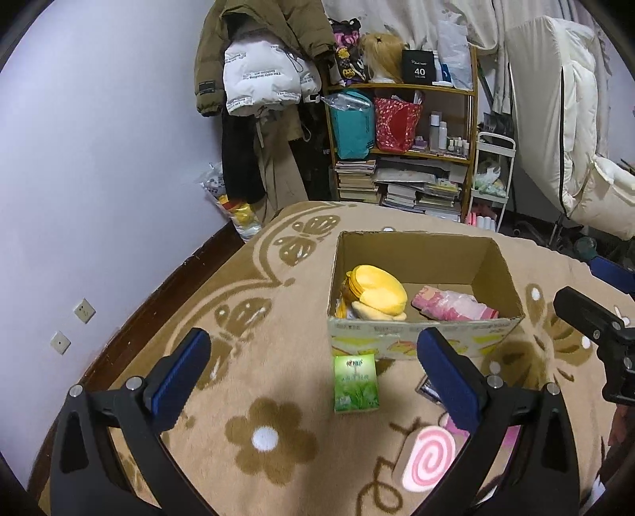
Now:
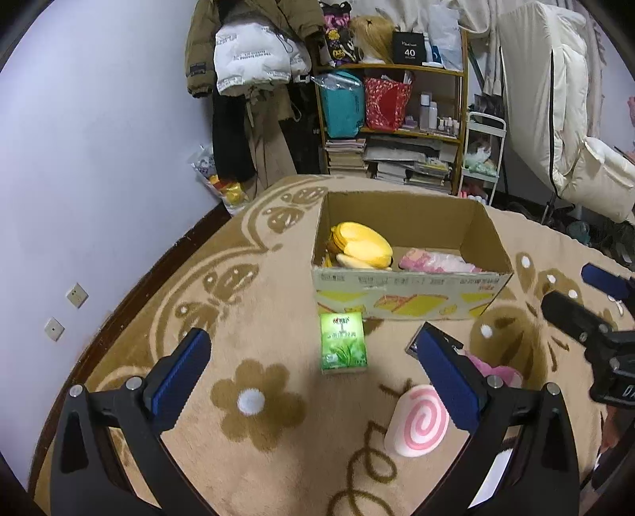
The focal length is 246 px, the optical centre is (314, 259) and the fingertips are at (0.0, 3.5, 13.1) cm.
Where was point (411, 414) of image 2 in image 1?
[419, 453]
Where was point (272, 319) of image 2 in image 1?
[285, 359]
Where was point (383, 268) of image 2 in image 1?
[397, 315]
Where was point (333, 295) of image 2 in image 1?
[347, 340]
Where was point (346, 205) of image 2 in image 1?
[361, 246]
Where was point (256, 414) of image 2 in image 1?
[270, 450]
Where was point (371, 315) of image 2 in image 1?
[383, 356]
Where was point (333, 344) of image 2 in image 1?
[346, 387]
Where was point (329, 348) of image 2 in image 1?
[342, 391]
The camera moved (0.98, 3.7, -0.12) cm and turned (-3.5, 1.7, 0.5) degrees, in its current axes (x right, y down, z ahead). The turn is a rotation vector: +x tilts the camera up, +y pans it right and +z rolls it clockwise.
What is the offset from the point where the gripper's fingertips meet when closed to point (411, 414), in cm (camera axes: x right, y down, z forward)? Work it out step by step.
Match in image 1: (419, 453)
Lens distortion: too large to triangulate
Estimated depth ≈ 19.2 cm
Right of the camera ≈ 9.5 cm
Down from the camera ≈ 15.3 cm
Offset = (right, down, depth) - fingertips = (9.5, 15.3, 19.2) - (0.0, 3.5, 13.1) = (9.5, 11.8, 6.1) cm
Would closing now pinch that exact spot? no
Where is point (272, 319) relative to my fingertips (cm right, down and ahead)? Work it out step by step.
Match in image 1: (285, 359)
Lens distortion: too large to triangulate
Estimated depth ≈ 34.5 cm
Right of the camera ≈ -6.1 cm
Down from the camera ≈ 8.8 cm
Offset = (right, down, depth) - fingertips = (-6.1, 8.8, 34.5) - (0.0, 3.5, 13.1) = (-6.1, 5.3, 21.4) cm
Would closing now pinch that exact spot? no
